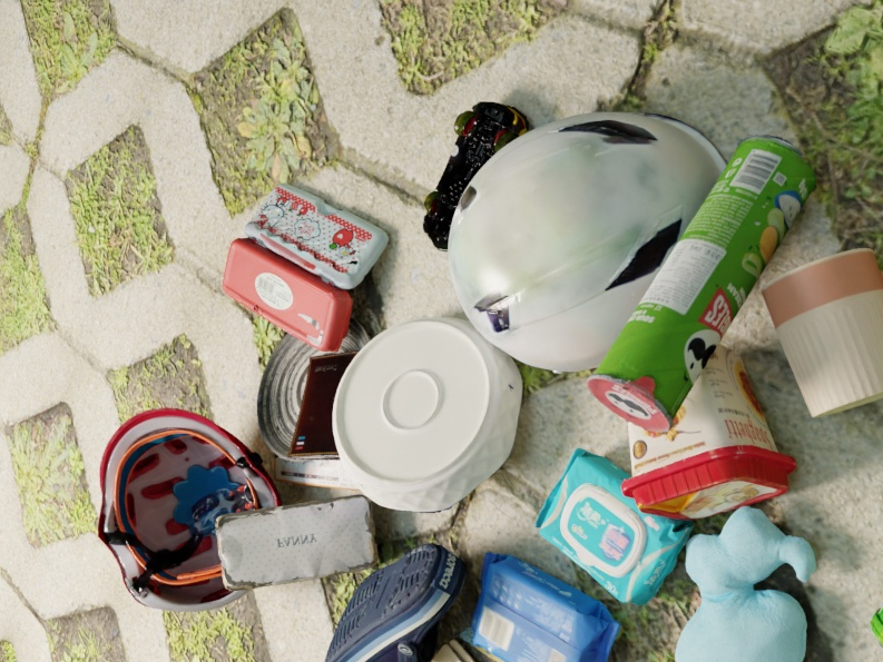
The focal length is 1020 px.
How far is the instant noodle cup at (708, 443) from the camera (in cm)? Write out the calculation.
Edge pixels: (622, 490), (765, 415)
Real size ≈ 13.2 cm
Size in pixels = √((765 - 622)² + (490 - 415)²) = 161 px
Depth = focal length · real size / size in pixels = 1020 · 13.2 / 161 = 83.6 cm
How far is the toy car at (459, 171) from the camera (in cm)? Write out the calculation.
Edge pixels: (512, 106), (425, 233)
Real size ≈ 15.2 cm
Size in pixels = √((512 - 425)² + (233 - 106)²) = 154 px
Depth = focal length · real size / size in pixels = 1020 · 15.2 / 154 = 100.7 cm
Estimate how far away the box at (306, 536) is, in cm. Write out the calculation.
Edge pixels: (217, 554), (374, 530)
Real size ≈ 17.2 cm
Size in pixels = √((374 - 217)² + (554 - 530)²) = 159 px
Depth = focal length · real size / size in pixels = 1020 · 17.2 / 159 = 110.3 cm
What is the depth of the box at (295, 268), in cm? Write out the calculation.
Edge pixels: (229, 245), (352, 305)
Real size ≈ 15.6 cm
Size in pixels = √((352 - 229)² + (305 - 245)²) = 137 px
Depth = focal length · real size / size in pixels = 1020 · 15.6 / 137 = 116.1 cm
